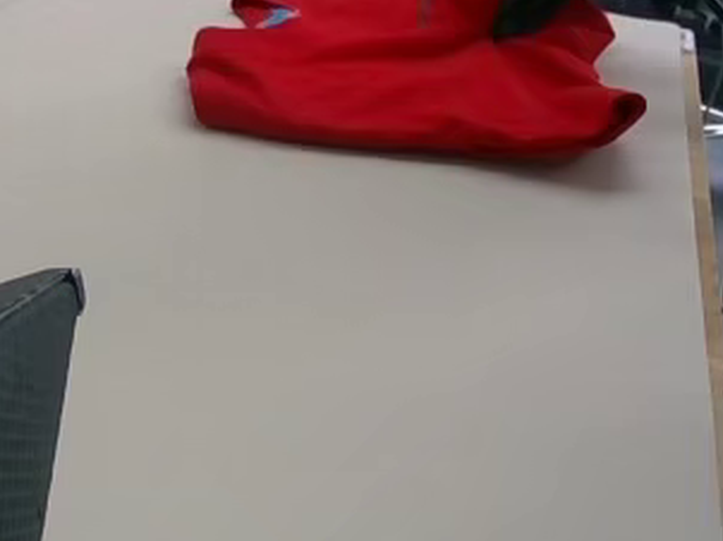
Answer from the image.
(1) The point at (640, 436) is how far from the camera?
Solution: 28.9 centimetres
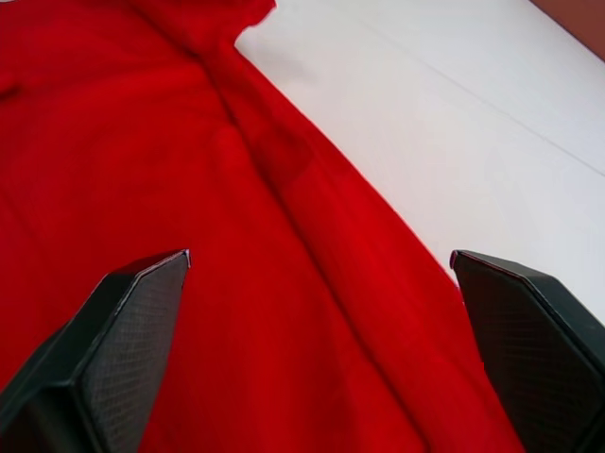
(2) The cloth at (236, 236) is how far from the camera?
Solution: 18.3 centimetres
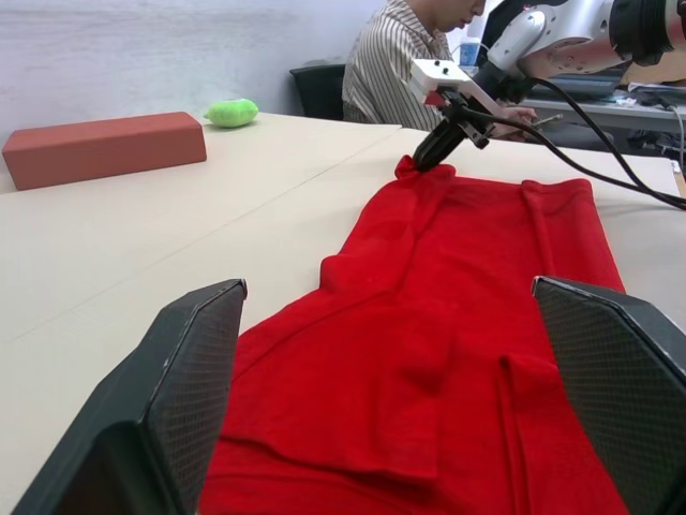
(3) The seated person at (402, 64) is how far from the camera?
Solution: 97.0 centimetres
